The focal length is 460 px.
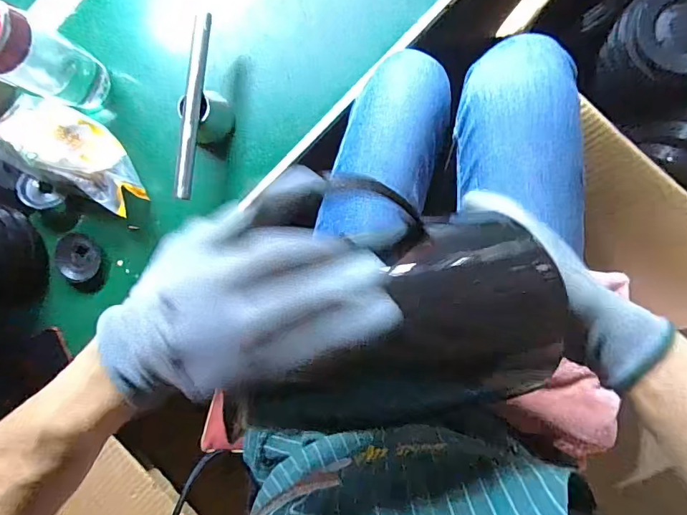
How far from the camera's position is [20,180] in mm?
534

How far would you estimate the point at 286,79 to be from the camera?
543 millimetres

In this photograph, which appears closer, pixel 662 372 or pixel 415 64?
pixel 662 372

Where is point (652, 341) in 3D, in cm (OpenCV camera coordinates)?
(18.9, 5.1, 29.6)

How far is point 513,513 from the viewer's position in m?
0.262

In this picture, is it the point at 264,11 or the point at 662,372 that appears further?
the point at 264,11

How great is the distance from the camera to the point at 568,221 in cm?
42.4

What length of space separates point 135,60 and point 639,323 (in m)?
0.613

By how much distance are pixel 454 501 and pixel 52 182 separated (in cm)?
55.1

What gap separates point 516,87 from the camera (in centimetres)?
40.7

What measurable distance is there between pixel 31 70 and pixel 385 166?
0.382 meters

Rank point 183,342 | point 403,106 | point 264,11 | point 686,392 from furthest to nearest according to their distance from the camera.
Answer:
1. point 264,11
2. point 403,106
3. point 686,392
4. point 183,342

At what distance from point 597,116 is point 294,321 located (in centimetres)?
49.1

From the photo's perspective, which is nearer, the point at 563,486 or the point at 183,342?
the point at 183,342

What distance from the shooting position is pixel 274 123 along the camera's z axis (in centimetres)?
55.1

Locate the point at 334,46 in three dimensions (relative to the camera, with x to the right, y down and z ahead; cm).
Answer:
(-1.2, -25.1, 53.4)

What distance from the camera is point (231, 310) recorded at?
0.198 m

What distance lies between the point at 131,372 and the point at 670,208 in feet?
1.915

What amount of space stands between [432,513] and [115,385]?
0.629 feet

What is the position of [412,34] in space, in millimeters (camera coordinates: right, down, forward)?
(77, -254, 516)

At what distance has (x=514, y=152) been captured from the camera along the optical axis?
41.3 cm

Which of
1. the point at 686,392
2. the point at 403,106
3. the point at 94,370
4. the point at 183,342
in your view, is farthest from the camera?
the point at 403,106

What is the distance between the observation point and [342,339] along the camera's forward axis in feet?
0.703
